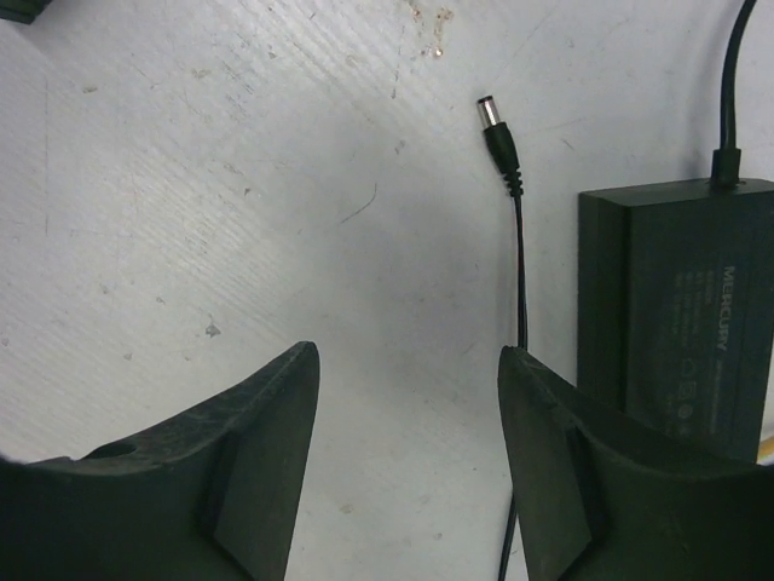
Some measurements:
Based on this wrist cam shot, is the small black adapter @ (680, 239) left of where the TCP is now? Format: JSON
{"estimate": false}

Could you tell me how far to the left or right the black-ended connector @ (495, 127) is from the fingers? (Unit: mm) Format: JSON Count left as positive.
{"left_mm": -29}

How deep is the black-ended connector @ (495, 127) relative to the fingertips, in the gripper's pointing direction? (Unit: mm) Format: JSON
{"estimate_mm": 72}

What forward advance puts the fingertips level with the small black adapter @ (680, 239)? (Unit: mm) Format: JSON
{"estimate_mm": 34}

